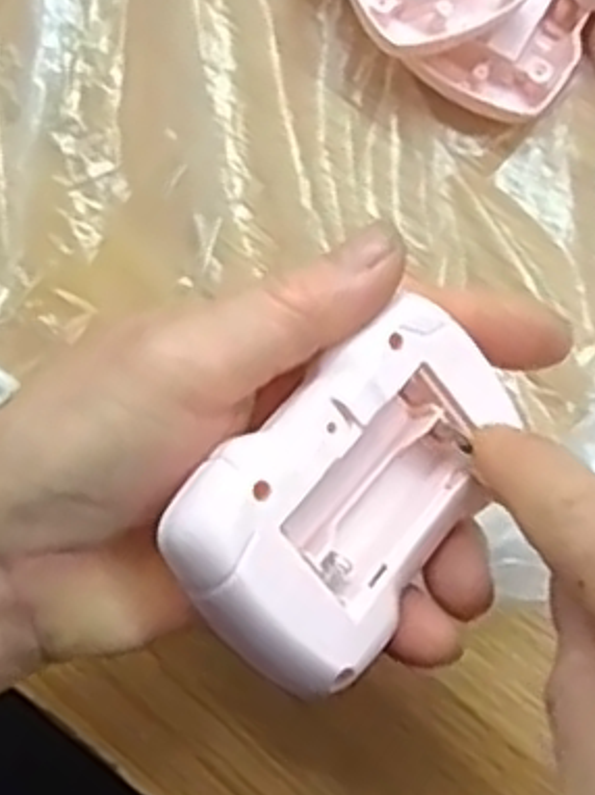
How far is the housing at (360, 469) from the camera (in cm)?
25.7
